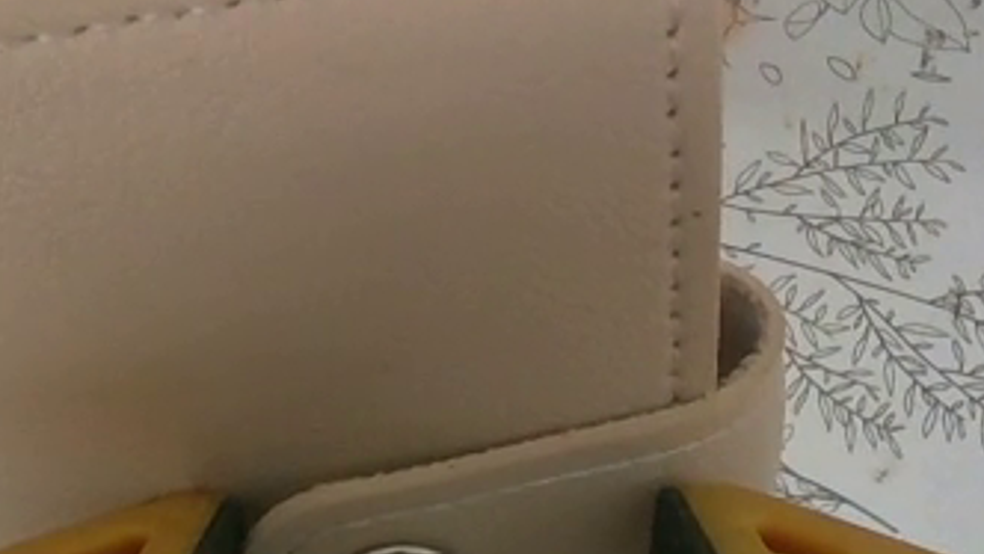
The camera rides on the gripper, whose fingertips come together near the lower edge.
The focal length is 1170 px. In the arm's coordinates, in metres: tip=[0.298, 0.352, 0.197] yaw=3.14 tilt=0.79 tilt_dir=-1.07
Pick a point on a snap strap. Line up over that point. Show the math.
Snap strap: at (517, 543)
Where the gripper would land: (452, 547)
Offset right in the picture ≈ 0.007 m
Offset up in the picture ≈ 0.000 m
Picture right, in the arm's axes = (cos(yaw), sin(yaw)) = (cos(3.14), sin(3.14)) = (-1.000, 0.002)
Picture up, in the arm's axes = (-sin(yaw), cos(yaw)) = (-0.002, -1.000)
Move = offset right * picture right + offset up * picture up = 0.007 * (-1.000, 0.002) + 0.000 * (-0.002, -1.000) = (-0.007, 0.000) m
Target = tip + move = (0.298, 0.352) + (-0.007, 0.000) = (0.291, 0.352) m
Length of the move = sqrt((-0.007)^2 + 0.000^2) = 0.007 m
Lined up to begin with (within 0.02 m)? 0.007 < 0.02, so yes
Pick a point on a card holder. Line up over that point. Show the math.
Card holder: at (205, 217)
Where the gripper would land: (452, 547)
Offset right in the picture ≈ -0.002 m
Offset up in the picture ≈ 0.023 m
Picture right, in the arm's axes = (cos(yaw), sin(yaw)) = (cos(3.14), sin(3.14)) = (-1.000, 0.002)
Picture up, in the arm's axes = (-sin(yaw), cos(yaw)) = (-0.002, -1.000)
Move = offset right * picture right + offset up * picture up = -0.002 * (-1.000, 0.002) + 0.023 * (-0.002, -1.000) = (0.002, -0.023) m
Target = tip + move = (0.298, 0.352) + (0.002, -0.023) = (0.300, 0.329) m
Length of the move = sqrt(0.002^2 + (-0.023)^2) = 0.023 m
Lined up to begin with (within 0.02 m)? 0.023 >= 0.02, so no
